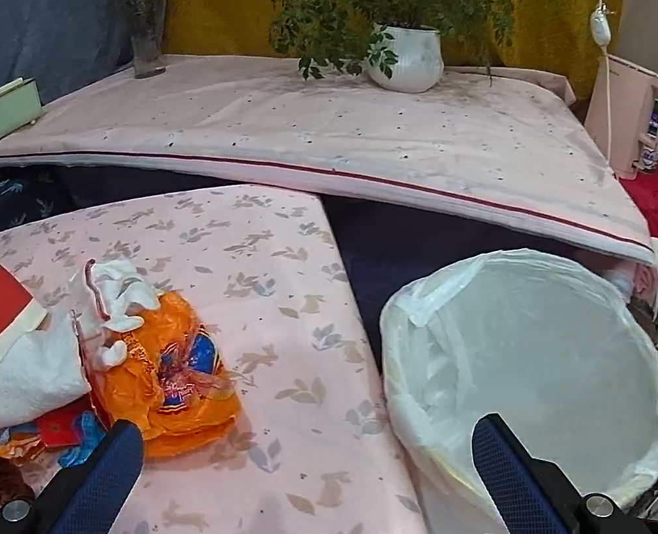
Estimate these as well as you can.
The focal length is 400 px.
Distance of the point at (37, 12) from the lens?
approximately 0.742 m
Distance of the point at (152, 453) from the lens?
approximately 0.206 m
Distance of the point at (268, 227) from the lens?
approximately 0.427 m
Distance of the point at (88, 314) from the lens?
approximately 0.314 m
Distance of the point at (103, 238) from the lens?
approximately 0.421 m
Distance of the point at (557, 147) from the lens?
approximately 0.598 m
